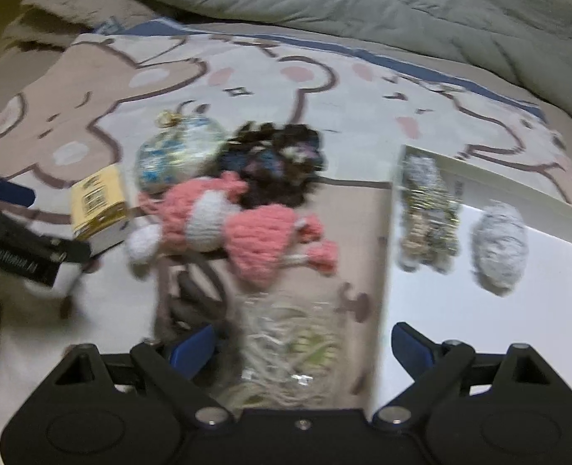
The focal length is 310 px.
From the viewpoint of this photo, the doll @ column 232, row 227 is 21.3 centimetres away.
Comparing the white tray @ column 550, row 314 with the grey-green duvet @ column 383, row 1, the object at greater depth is the grey-green duvet.
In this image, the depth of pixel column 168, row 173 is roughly 24.6 centimetres.
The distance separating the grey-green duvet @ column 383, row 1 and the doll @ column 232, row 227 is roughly 63.4 centimetres.
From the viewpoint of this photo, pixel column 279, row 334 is 17.1 centimetres away.
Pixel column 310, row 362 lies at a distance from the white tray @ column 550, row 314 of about 24.7 centimetres.
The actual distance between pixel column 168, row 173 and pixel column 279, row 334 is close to 16.2 centimetres.
